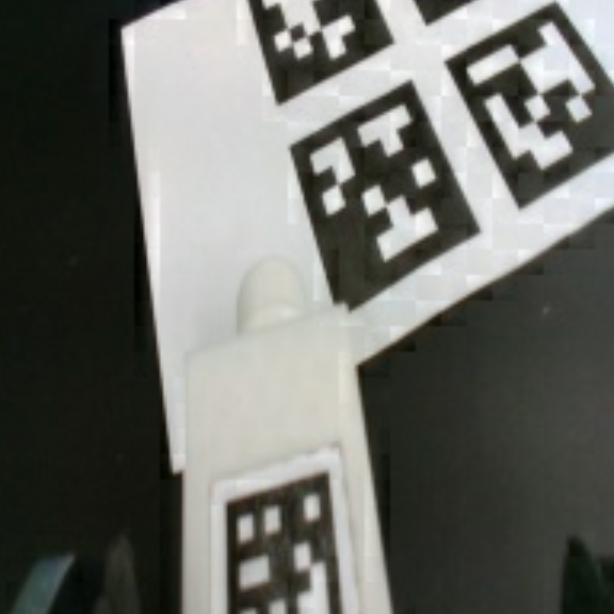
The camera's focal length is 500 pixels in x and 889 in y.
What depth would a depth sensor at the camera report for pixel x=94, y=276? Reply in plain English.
The depth of pixel x=94, y=276 is 16.8 cm.
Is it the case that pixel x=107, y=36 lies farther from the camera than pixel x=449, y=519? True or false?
true
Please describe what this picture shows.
The picture shows a pale, rectangular object with a rounded peg at its end and a black-and-white marker on its face, lying partly over a white sheet printed with similar markers on a dark surface.
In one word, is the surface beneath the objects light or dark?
Dark
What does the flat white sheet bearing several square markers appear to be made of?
It appears to be made of paper or thin card.
